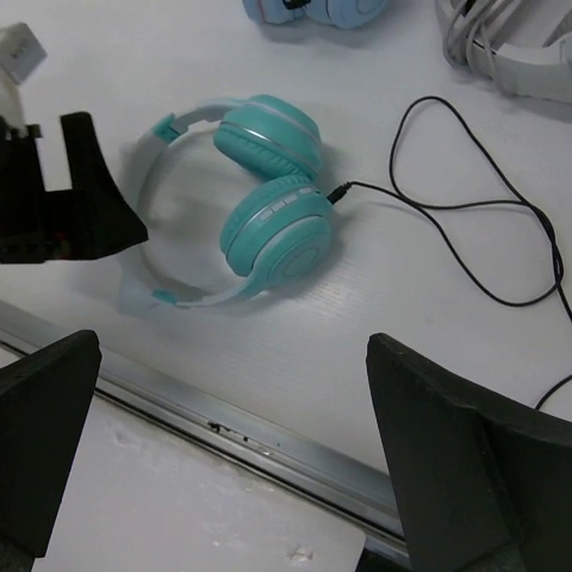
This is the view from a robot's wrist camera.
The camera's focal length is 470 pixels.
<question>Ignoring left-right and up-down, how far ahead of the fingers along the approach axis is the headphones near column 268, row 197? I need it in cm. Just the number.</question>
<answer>17.6</answer>
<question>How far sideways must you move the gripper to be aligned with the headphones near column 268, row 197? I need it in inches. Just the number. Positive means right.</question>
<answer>0.7</answer>
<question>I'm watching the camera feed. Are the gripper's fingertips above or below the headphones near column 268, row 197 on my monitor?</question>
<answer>below</answer>
